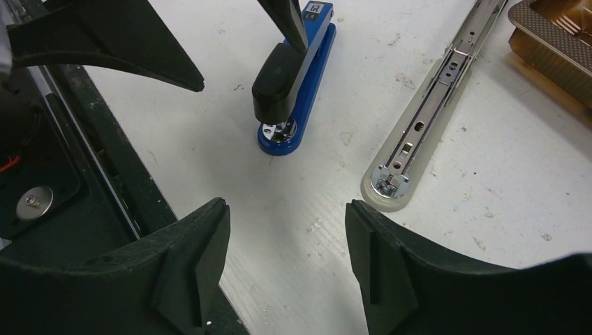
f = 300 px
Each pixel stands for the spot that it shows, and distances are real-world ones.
**Question:** Measure the straight-line distance from the spot at <147, 67> to the spot at <176, 267>.
**Answer:** The distance is about 13.8 cm.

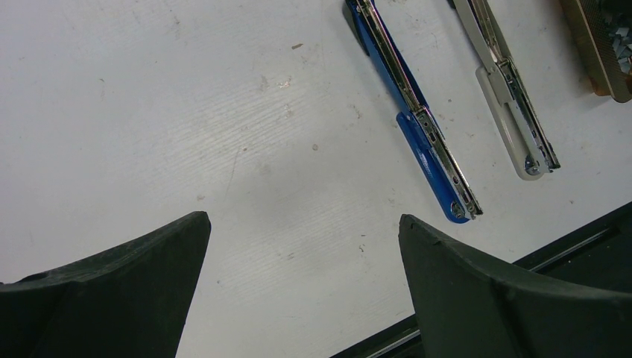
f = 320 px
**Question:** Measure the straight-line distance from the spot at <322, 25> to the spot at <431, 333>.
**Answer:** The distance is about 32.5 cm.

